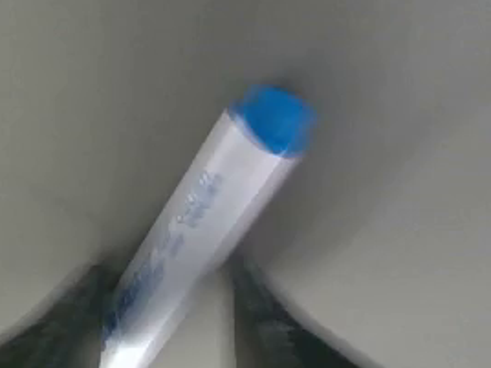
To fit around the blue cap at (x=277, y=116), the fingers should spread 0.6 inches.
The camera depth at the blue cap at (x=277, y=116) is 4.9 inches.
